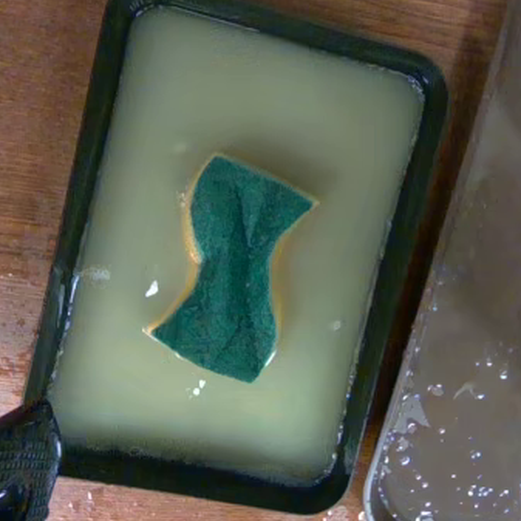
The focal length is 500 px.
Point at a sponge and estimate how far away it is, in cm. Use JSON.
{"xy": [245, 207], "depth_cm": 28.9}
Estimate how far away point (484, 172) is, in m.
0.33
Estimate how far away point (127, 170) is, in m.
0.29
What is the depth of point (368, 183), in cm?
31.4
